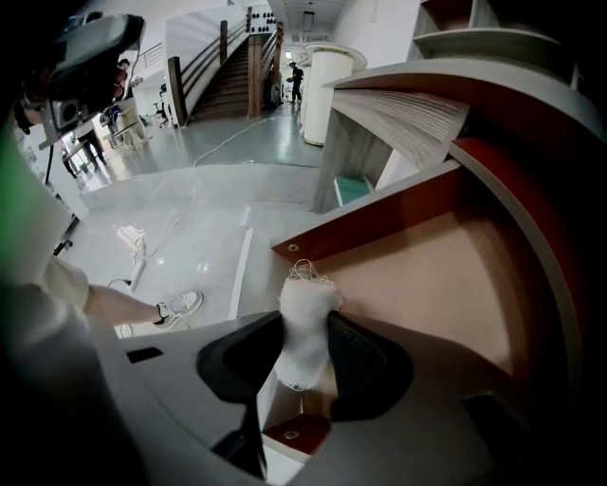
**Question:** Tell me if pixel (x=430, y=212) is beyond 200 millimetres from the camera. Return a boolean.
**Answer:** False

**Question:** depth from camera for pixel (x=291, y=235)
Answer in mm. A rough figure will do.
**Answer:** Depth: 147 millimetres.

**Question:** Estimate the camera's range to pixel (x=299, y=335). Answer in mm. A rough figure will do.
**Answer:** About 93 millimetres.

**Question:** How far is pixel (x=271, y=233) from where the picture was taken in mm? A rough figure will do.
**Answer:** Its depth is about 839 millimetres.

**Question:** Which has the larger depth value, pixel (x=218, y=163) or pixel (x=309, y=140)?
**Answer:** That's pixel (x=309, y=140).

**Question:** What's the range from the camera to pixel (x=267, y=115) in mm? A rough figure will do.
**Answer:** 1928 millimetres.

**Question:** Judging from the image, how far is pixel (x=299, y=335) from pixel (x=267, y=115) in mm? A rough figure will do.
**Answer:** I get 2949 millimetres.

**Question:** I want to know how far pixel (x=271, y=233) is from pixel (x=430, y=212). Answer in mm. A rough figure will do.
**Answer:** approx 797 millimetres

